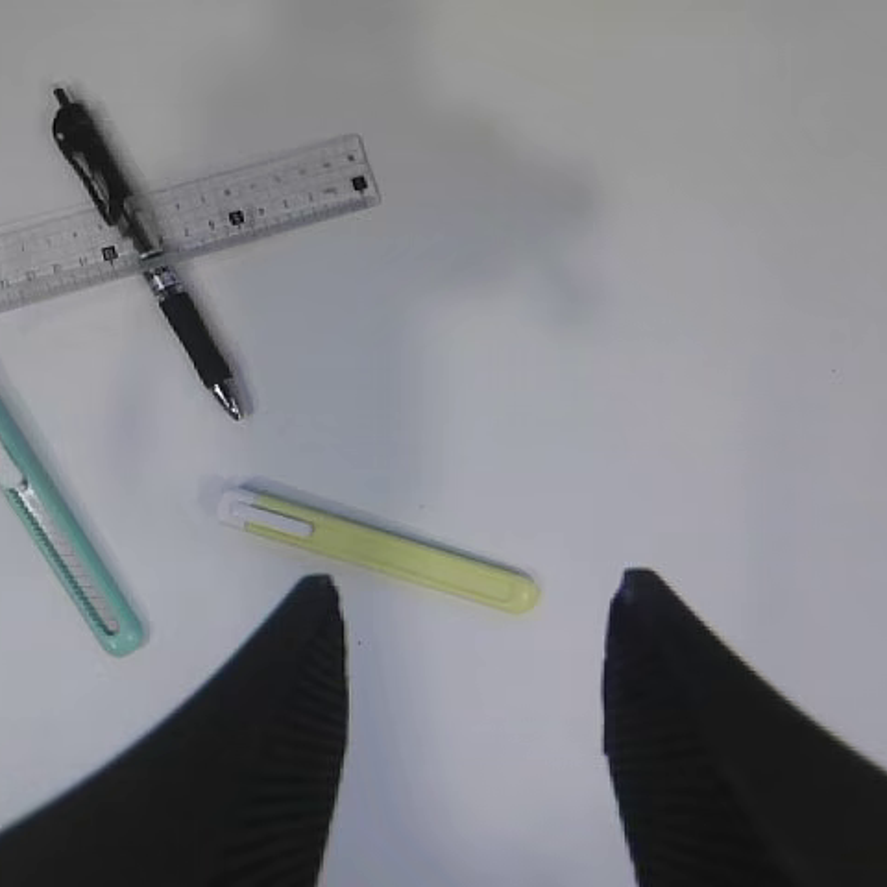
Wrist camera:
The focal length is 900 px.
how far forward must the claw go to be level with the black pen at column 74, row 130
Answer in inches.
~10.7 inches

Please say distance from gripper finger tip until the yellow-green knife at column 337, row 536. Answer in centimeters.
~23.8 centimeters

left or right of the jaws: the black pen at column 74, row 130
left

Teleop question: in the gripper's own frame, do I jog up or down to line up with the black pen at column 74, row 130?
up

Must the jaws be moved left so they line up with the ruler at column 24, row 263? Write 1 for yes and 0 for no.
1

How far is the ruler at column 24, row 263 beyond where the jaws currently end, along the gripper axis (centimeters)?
~24.5 centimeters

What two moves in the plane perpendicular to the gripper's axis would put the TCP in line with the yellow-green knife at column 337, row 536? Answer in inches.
left 1.9 inches, down 4.6 inches

